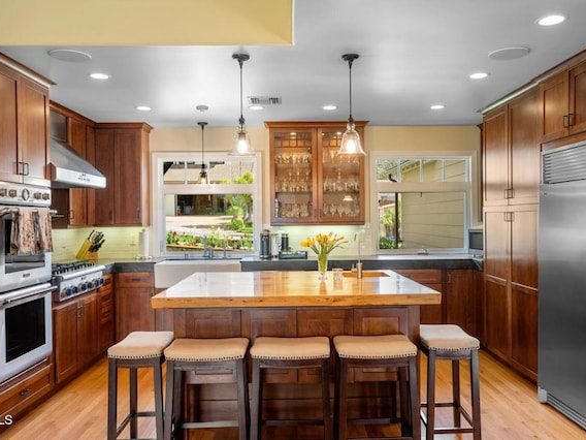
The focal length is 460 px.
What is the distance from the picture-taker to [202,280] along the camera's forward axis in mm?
3394

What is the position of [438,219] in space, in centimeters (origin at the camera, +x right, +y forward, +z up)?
(193, 609, 1)

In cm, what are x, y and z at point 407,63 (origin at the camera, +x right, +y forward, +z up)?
(85, 345, 117)

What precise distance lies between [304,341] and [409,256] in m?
3.02

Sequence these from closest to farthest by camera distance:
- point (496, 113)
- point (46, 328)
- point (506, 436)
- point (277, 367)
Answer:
1. point (277, 367)
2. point (506, 436)
3. point (46, 328)
4. point (496, 113)

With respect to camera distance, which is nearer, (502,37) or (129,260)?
(502,37)

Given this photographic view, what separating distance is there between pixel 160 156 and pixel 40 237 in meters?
2.52

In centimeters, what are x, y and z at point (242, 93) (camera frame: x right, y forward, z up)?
(-45, 417, 114)

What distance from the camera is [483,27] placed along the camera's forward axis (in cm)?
280

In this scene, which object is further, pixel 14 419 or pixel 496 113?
pixel 496 113

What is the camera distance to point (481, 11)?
2588 mm

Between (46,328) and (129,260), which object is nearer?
(46,328)

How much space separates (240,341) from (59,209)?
10.2 feet

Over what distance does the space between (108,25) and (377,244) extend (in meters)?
4.15

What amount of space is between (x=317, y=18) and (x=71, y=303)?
3142 mm

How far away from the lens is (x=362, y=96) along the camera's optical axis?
4360 millimetres

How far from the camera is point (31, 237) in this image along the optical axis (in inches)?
130

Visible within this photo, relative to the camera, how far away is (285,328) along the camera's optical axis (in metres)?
2.90

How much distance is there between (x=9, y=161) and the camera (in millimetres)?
3292

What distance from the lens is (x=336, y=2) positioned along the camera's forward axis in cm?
247

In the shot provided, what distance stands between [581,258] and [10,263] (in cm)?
389

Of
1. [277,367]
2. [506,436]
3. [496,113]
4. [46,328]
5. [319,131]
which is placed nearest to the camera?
[277,367]

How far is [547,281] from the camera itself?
3.46 metres
